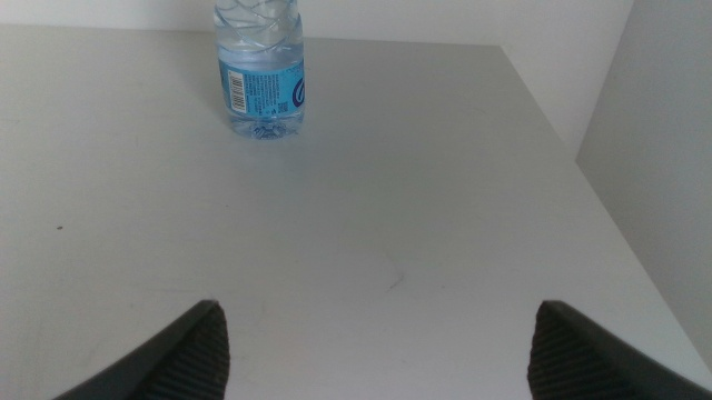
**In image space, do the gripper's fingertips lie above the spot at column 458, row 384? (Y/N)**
Y

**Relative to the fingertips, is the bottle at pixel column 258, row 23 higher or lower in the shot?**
higher

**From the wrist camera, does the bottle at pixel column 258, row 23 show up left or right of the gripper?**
left

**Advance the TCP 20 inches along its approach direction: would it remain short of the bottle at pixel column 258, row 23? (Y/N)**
N

